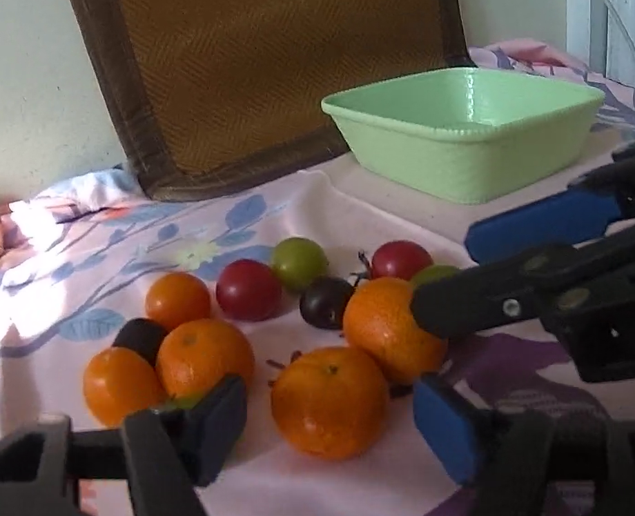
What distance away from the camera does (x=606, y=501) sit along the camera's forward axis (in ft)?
0.196

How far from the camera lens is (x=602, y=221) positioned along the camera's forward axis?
0.148m

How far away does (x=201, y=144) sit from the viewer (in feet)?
1.449

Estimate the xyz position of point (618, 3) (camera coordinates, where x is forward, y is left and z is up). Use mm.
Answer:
(562, -413, 358)

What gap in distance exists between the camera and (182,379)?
17.5cm

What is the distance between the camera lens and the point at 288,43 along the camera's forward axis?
1.449ft

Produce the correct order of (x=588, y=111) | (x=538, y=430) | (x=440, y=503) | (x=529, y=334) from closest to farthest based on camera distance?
1. (x=538, y=430)
2. (x=440, y=503)
3. (x=529, y=334)
4. (x=588, y=111)

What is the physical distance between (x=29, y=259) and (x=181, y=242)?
131 millimetres

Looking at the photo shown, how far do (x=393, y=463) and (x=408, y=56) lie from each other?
1.479ft

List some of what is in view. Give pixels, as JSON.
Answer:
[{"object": "green fruit", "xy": [187, 402]}]

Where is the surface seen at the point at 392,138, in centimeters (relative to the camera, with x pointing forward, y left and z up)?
(31.1, -4.6, 7.4)

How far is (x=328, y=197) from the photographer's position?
0.338 meters

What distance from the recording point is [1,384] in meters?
0.199

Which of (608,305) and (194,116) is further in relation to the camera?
(194,116)

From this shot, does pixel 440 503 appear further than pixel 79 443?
Yes

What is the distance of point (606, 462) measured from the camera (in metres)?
0.073

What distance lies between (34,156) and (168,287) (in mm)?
264

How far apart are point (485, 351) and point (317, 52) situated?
35.5cm
